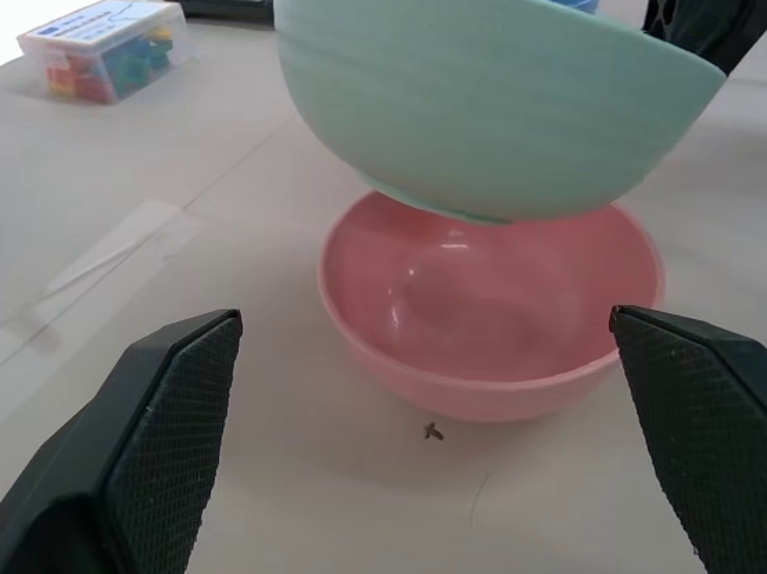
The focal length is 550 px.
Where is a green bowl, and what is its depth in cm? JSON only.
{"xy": [483, 101], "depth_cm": 13.8}
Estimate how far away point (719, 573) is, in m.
0.070
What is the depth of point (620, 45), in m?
0.126
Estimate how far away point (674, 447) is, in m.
0.081
